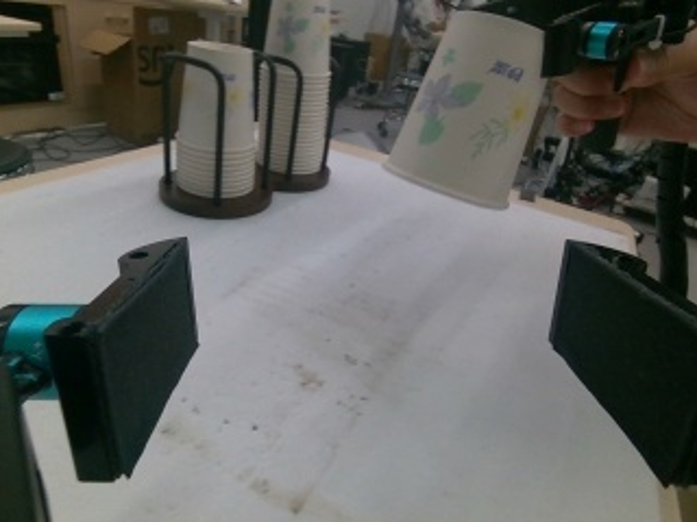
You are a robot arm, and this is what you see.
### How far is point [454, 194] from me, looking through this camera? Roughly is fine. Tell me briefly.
Point [454, 194] appears at a camera distance of 24cm.

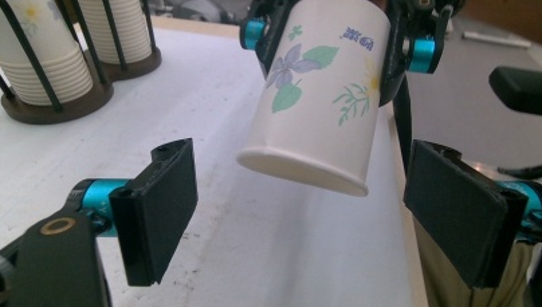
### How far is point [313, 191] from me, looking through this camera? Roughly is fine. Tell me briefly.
Point [313, 191] appears at a camera distance of 26cm.

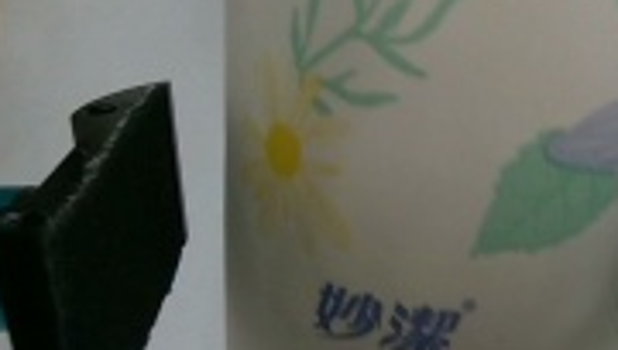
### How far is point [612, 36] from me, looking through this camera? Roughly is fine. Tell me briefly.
Point [612, 36] appears at a camera distance of 6cm.

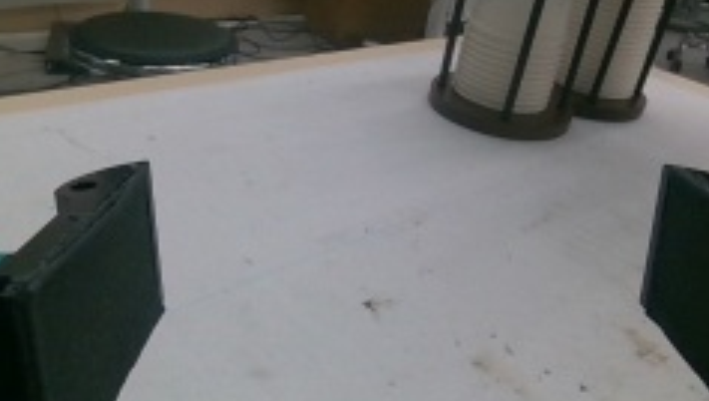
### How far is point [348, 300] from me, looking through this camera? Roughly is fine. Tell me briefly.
Point [348, 300] appears at a camera distance of 27cm.

